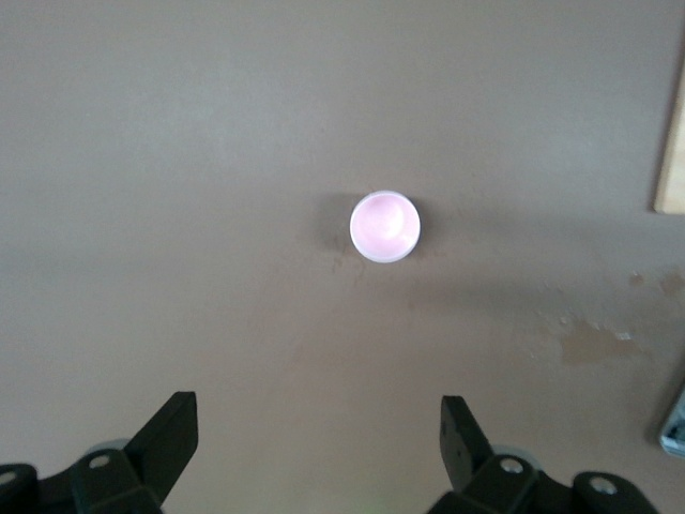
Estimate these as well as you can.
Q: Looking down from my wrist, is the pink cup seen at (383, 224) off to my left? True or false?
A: false
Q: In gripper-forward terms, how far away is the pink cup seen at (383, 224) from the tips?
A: Estimated 35.8 centimetres.
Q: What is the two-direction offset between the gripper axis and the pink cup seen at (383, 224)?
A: Shift 5.6 centimetres to the right and 7.7 centimetres up.
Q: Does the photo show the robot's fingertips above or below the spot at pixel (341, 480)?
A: In the photo, the robot's fingertips are above the spot at pixel (341, 480).
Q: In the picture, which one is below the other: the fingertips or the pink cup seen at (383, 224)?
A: The fingertips appear below the pink cup seen at (383, 224) in the picture.
